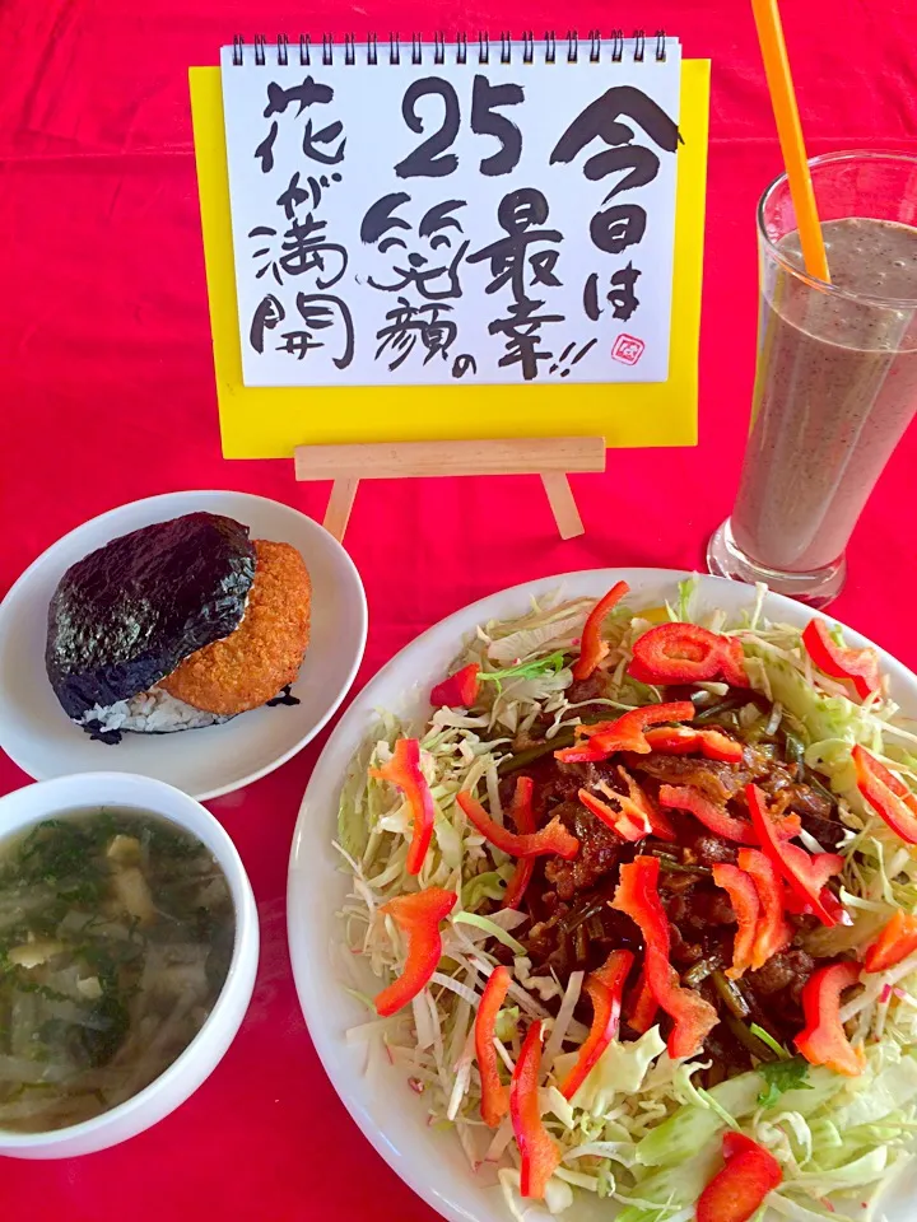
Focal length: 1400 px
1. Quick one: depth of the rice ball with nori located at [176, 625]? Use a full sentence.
The distance between the lens and the rice ball with nori located at [176, 625] is 54.3cm.
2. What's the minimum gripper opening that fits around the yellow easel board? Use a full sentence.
The true width of the yellow easel board is 19.9cm.
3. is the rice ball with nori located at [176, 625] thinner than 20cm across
Yes
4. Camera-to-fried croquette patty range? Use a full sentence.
The fried croquette patty is at a depth of 56.8cm.
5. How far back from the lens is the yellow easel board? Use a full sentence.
From where the picture was taken, the yellow easel board is about 57.7cm away.
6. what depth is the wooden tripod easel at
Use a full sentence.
Seen from the camera, the wooden tripod easel lies at a depth of 58.8cm.
